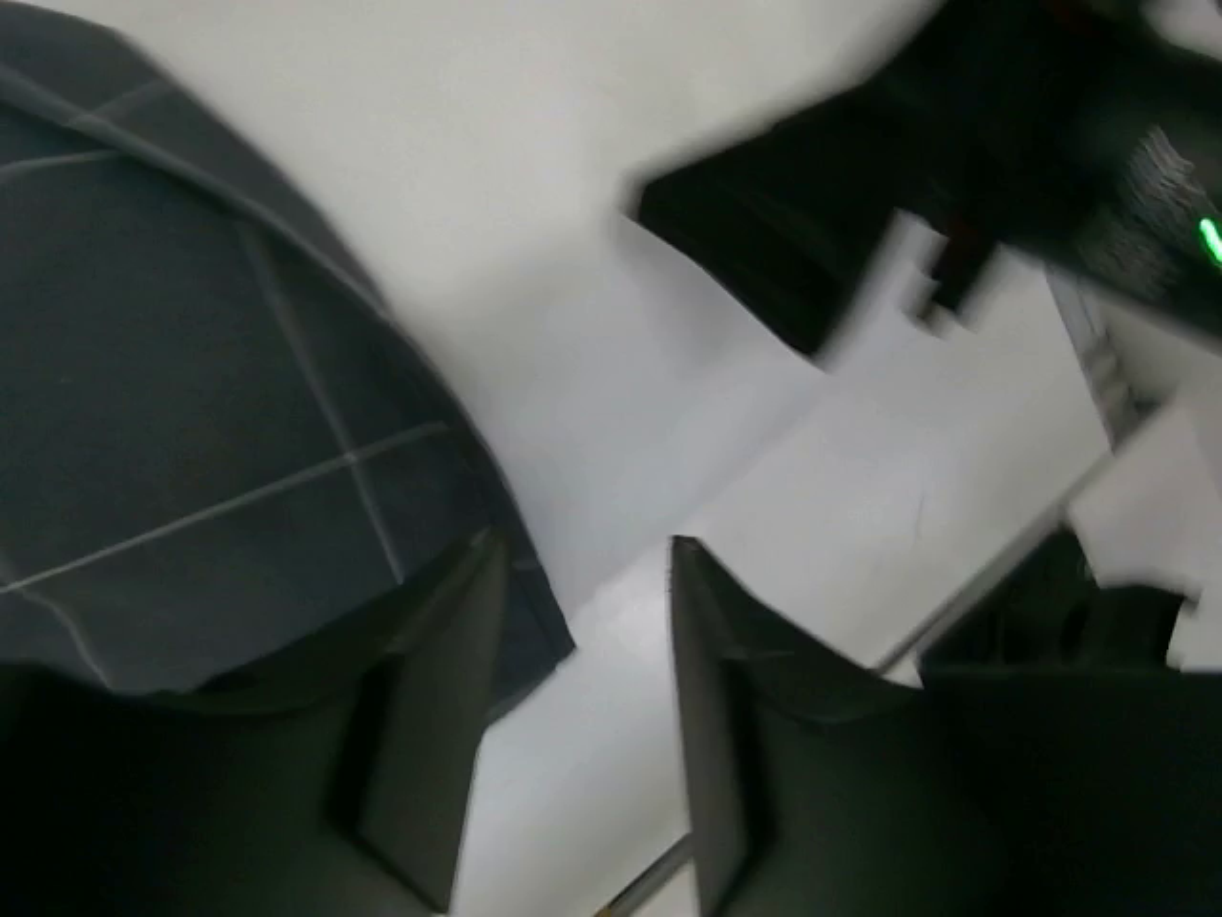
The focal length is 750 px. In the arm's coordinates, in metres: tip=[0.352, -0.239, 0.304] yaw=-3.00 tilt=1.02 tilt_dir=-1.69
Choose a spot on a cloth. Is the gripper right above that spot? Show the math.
Cloth: pixel (235, 457)
Going straight down, the gripper lands at: (401, 533)
Offset right in the picture ~ -0.082 m
Offset up in the picture ~ 0.037 m
Picture right, in the arm's axes = (cos(yaw), sin(yaw)) = (cos(-3.00), sin(-3.00)) = (-0.990, -0.141)
Picture up, in the arm's axes = (-sin(yaw), cos(yaw)) = (0.141, -0.990)
Move = offset right * picture right + offset up * picture up = -0.082 * (-0.990, -0.141) + 0.037 * (0.141, -0.990) = (0.086, -0.025) m
Goal = tip + move = (0.352, -0.239) + (0.086, -0.025) = (0.438, -0.264) m
Distance to move = sqrt(0.086**2 + (-0.025)**2) = 0.090 m
Lined up (within 0.02 m)? 0.090 >= 0.02, so no
